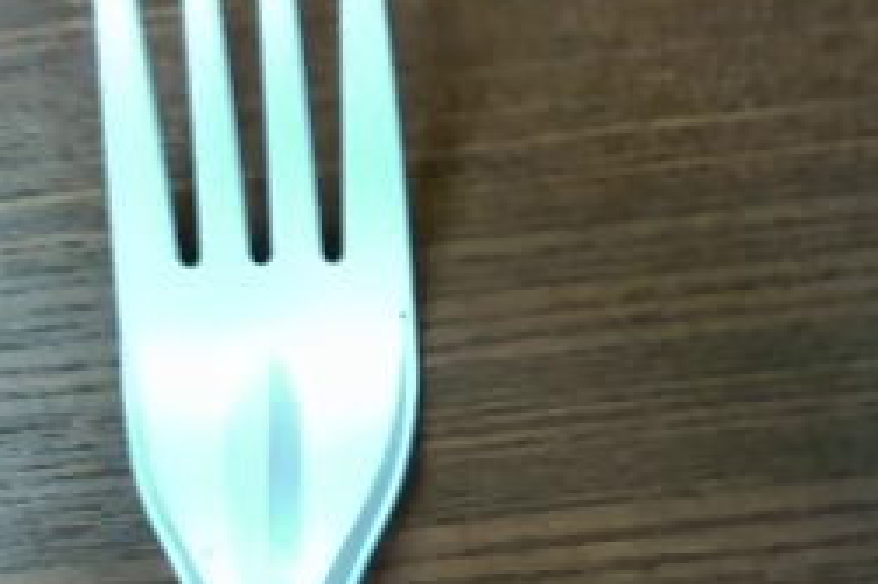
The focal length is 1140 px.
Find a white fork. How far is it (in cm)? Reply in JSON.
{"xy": [267, 344], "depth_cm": 10.3}
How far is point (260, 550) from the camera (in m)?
0.105
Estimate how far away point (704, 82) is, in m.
0.104
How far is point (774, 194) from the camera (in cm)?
10.4
